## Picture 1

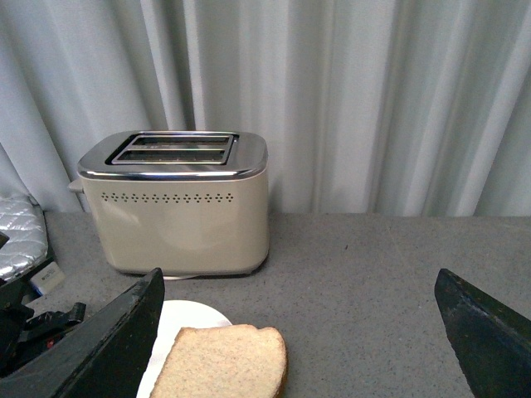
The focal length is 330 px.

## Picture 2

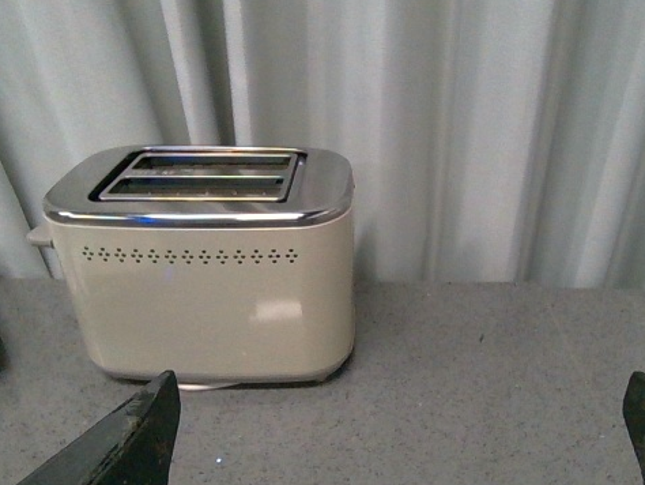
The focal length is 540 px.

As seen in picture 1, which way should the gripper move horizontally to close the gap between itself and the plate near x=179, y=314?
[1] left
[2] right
[1] left

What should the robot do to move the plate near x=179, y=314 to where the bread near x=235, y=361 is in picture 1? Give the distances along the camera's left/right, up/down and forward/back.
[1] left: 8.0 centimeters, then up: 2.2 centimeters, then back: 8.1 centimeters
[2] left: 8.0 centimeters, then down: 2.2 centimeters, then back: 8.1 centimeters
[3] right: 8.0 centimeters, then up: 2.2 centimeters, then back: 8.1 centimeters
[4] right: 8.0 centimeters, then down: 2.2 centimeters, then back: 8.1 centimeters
[4] right: 8.0 centimeters, then down: 2.2 centimeters, then back: 8.1 centimeters

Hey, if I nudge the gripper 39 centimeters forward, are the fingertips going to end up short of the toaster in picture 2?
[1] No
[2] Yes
[1] No

